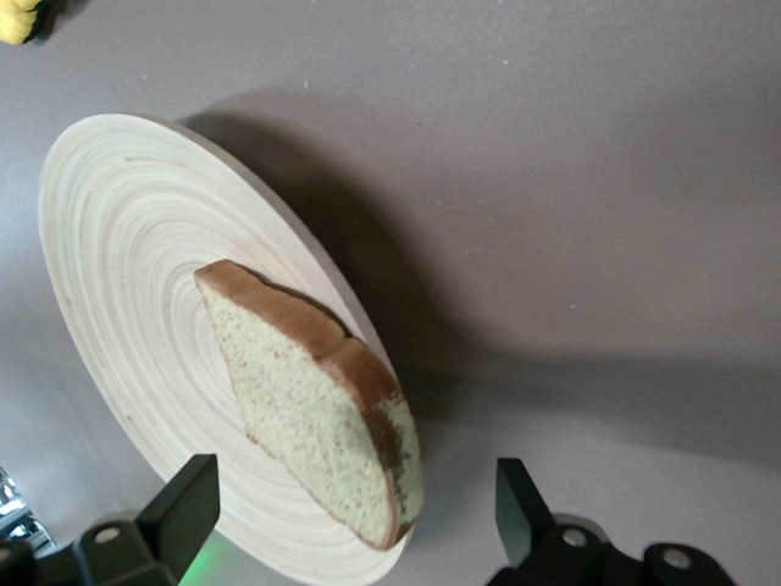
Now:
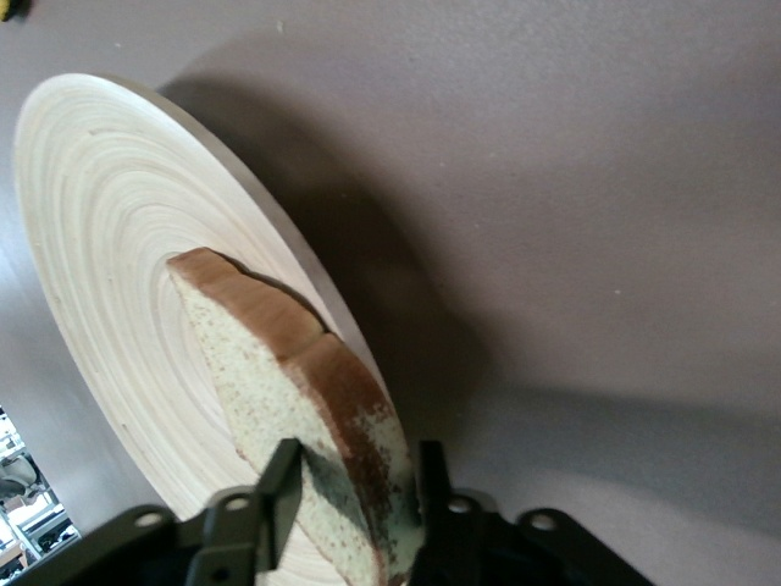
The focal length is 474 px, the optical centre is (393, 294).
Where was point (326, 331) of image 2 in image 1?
[349, 336]
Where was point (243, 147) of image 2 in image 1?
[264, 175]
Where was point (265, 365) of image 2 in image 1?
[298, 363]
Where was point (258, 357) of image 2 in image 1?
[291, 356]
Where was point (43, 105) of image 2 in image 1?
[82, 134]
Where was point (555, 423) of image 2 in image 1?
[525, 404]
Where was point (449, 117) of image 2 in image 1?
[447, 170]
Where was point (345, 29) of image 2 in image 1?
[364, 95]
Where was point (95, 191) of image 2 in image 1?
[118, 205]
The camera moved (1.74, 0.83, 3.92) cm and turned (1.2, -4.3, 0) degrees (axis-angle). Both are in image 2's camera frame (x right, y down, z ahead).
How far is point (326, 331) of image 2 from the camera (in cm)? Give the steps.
In image 1: (349, 336)
Lens distortion: small
Corrected for the turn = (349, 336) rotated by (-1.2, 4.3, 0) degrees = (385, 346)
Shift in x = 385 - 326 = 59 px
Pixels from centre = 385 - 393 = -8 px
Depth = (focal length * move right - pixels from centre * move ahead) / shift = (474 * 1.74 - (-8) * 3.92) / 59 = (824.76 - (-31.36)) / 59 = 856.12 / 59 = 14.5 cm
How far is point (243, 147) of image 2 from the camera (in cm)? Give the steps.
In image 1: (264, 175)
Lens distortion: small
Corrected for the turn = (264, 175) rotated by (-1.2, 4.3, 0) degrees = (302, 187)
Shift in x = 302 - 243 = 59 px
Pixels from centre = 302 - 393 = -91 px
Depth = (focal length * move right - pixels from centre * move ahead) / shift = (474 * 1.74 - (-91) * 3.92) / 59 = (824.76 - (-356.72)) / 59 = 1181.48 / 59 = 20.0 cm
